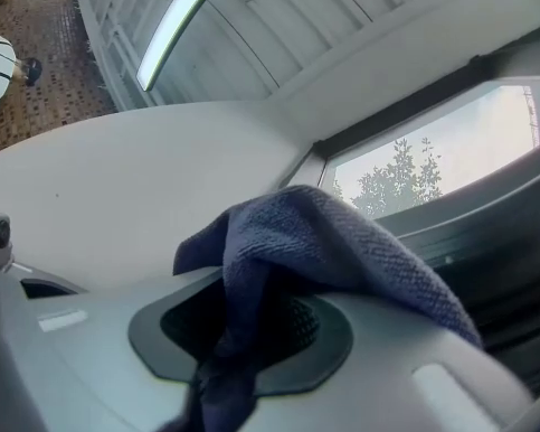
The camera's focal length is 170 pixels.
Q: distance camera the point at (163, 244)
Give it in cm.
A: 19.6
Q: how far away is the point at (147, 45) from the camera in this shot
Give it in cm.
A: 79.1
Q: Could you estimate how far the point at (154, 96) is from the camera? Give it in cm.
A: 104.2
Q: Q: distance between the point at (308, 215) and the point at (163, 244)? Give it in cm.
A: 19.9
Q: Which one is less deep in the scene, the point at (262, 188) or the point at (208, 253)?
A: point at (208, 253)
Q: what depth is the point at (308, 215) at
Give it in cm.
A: 7.7
